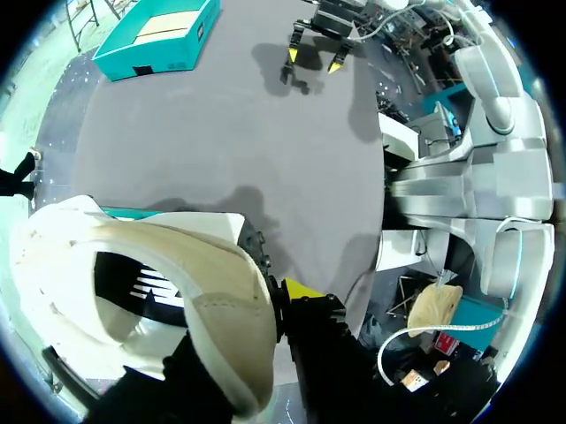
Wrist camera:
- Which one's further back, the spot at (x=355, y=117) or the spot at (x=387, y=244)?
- the spot at (x=387, y=244)
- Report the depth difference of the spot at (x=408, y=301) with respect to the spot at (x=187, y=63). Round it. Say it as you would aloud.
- one hundred ten centimetres
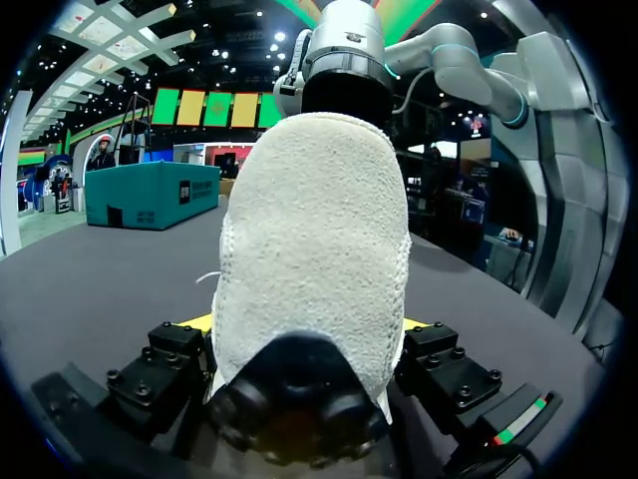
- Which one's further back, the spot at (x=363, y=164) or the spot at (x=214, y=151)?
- the spot at (x=214, y=151)
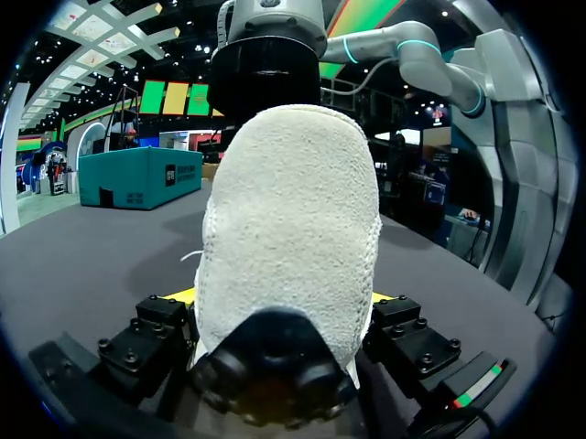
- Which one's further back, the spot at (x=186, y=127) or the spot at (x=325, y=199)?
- the spot at (x=186, y=127)
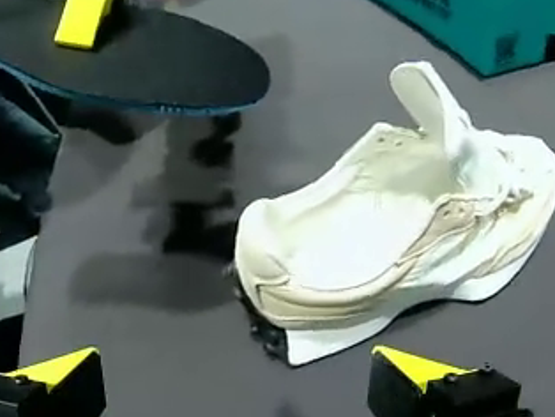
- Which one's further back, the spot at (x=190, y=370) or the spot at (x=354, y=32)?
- the spot at (x=354, y=32)
